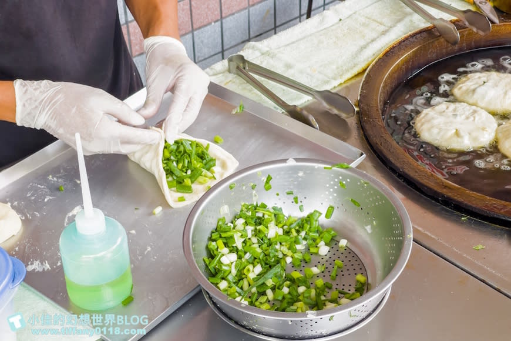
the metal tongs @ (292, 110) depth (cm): 119.5
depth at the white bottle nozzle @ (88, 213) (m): 0.838
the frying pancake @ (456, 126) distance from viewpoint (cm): 117.7
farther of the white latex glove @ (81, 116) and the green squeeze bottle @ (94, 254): white latex glove
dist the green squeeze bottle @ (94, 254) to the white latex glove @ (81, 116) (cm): 25.1
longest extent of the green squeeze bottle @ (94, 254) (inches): 7.4
